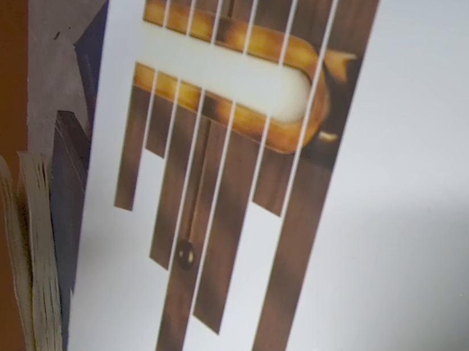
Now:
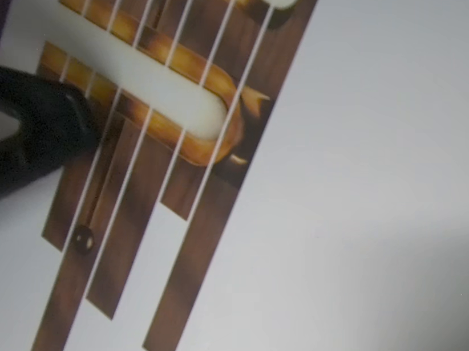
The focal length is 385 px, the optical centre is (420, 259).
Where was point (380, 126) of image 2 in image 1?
[462, 131]
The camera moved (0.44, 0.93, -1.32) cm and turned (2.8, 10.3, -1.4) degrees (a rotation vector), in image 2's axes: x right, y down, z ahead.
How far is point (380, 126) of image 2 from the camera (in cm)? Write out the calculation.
In image 1: (462, 131)
Lens distortion: small, but non-square pixels can throw off triangulation
Estimated depth ≈ 8.9 cm
